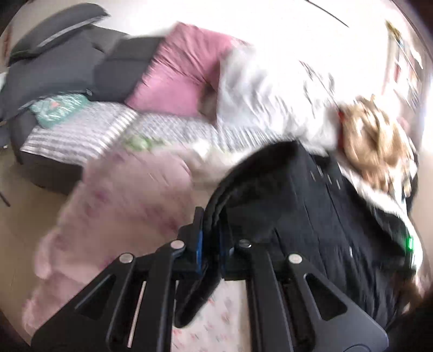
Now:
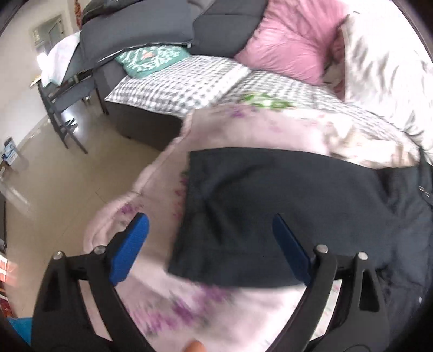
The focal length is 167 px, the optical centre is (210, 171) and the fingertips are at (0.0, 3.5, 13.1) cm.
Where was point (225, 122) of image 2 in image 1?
[111, 167]
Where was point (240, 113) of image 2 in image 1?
[122, 158]
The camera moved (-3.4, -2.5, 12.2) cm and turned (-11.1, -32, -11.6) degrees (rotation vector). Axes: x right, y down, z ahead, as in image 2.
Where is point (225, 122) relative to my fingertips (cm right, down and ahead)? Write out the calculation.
Match in image 1: (111, 167)
Lens distortion: too large to triangulate
Depth by eye ~ 28.7 cm
Right of the camera ~ 2.6 cm
Down from the camera ~ -8.7 cm
Offset = (right, down, depth) - fingertips = (2.6, -8.7, 28.7) - (0.0, 3.5, 13.1) = (2.6, -12.2, 15.6) cm
Between the fingers? no
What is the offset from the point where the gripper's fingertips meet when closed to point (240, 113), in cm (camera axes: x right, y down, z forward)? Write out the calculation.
Match in image 1: (122, 158)
Lens distortion: too large to triangulate
Depth by eye ~ 29.1 cm
Right of the camera ~ 5.5 cm
Down from the camera ~ -10.8 cm
Offset = (right, down, depth) - fingertips = (5.5, -10.8, 29.1) - (0.0, 3.5, 13.1) = (5.5, -14.3, 16.0) cm
Between the fingers? no
